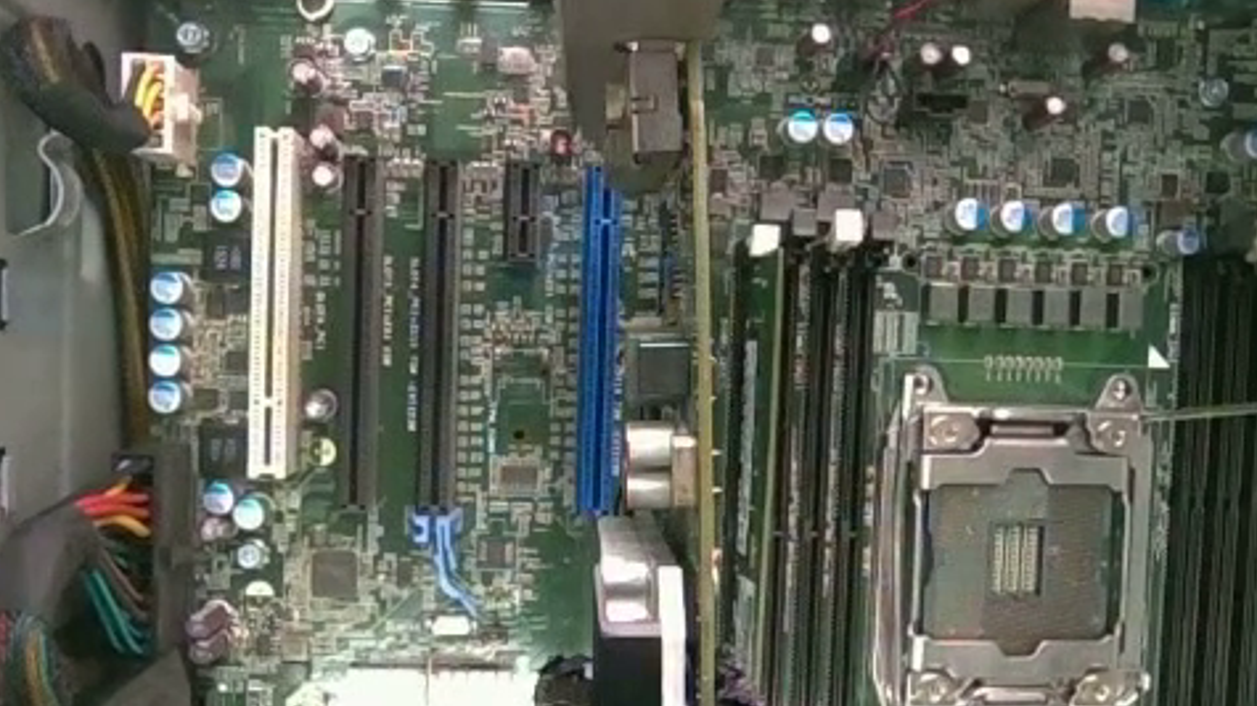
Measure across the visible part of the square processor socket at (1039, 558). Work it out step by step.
Actual span ~ 7.7 cm
Edge pixels: (877, 554), (1150, 561)
Apparent span = sqrt((1150 - 877)**2 + (561 - 554)**2) = 273 px
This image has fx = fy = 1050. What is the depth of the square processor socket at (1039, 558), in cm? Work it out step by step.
Distance from the camera = focal length * actual span / apparent span = 1050 * 7.7 / 273 = 29.6 cm
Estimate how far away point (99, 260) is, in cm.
25.5
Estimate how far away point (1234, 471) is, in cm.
28.4
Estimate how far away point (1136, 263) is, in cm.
28.2
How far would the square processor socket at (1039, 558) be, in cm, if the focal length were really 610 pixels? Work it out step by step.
Distance from the camera = focal length * actual span / apparent span = 610 * 7.7 / 273 = 17.2 cm
